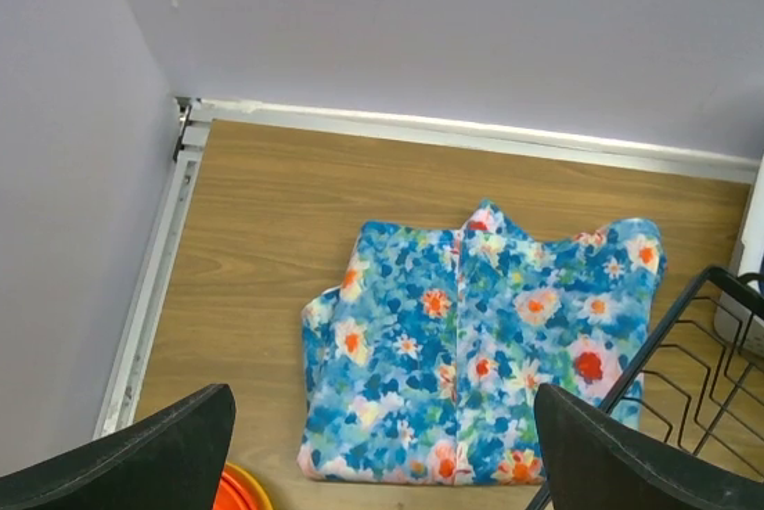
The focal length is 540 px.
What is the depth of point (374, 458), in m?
0.396
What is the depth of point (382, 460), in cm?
39.6
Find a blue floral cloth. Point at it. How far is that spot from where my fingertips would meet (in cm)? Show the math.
Where the fingertips would meet: pixel (381, 396), depth ≈ 14.9 cm
Blue floral cloth: pixel (433, 345), depth ≈ 43.1 cm
Ahead = object depth - fingertip depth = 43.1 - 14.9 = 28.2 cm
Right of the fingertips ≈ 2.9 cm
Down from the fingertips ≈ -0.5 cm
Total distance = sqrt(ahead^2 + right^2 + down^2) = sqrt(28.2^2 + 2.9^2 + (-0.5)^2) = 28.4 cm
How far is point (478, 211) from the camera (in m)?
0.479
